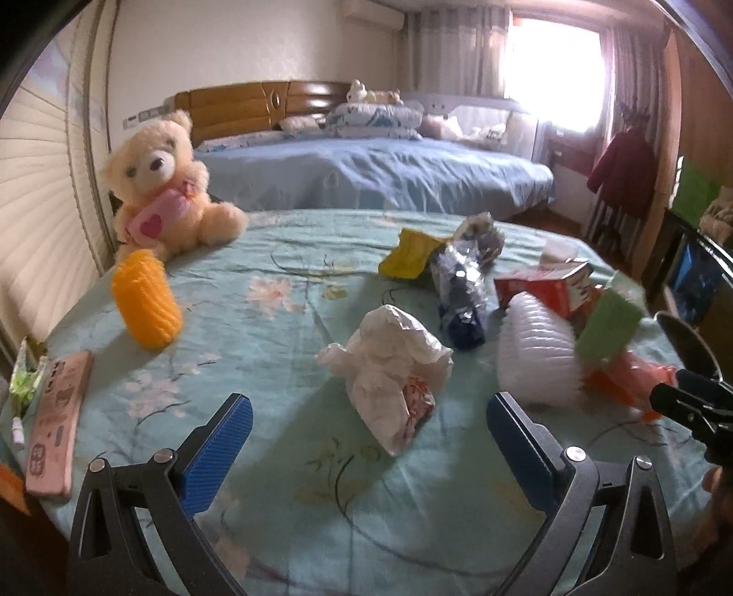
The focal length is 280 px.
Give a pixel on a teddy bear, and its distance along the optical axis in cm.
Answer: column 161, row 184, 25 cm
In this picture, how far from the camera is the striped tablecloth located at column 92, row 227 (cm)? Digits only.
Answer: striped tablecloth not visible
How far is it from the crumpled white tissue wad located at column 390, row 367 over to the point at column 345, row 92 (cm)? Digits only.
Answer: 304
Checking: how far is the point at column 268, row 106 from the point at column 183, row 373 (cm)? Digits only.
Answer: 251
